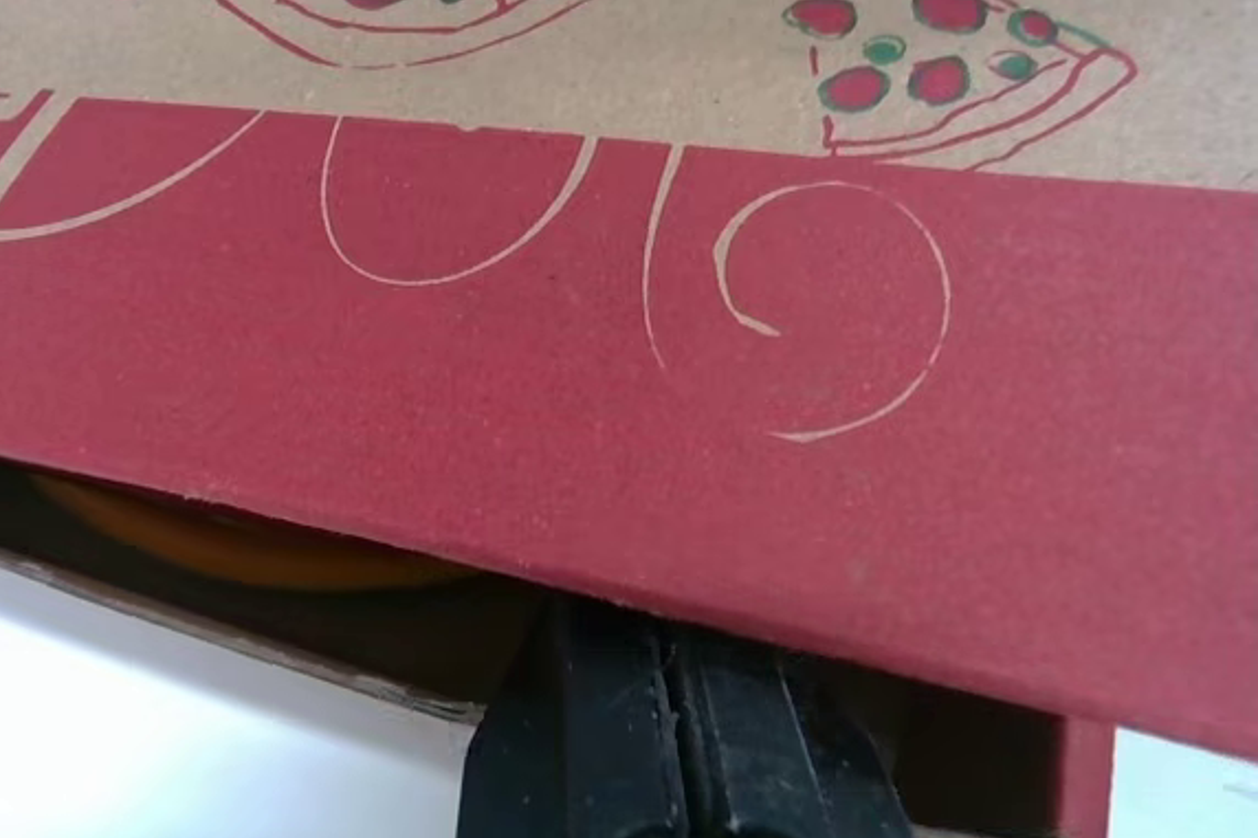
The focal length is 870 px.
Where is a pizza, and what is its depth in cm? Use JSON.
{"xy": [933, 69], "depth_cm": 8.9}
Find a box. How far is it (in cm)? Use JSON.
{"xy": [790, 298], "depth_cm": 7.8}
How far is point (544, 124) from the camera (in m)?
0.096
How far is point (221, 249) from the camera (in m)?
0.095
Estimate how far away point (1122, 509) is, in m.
0.063
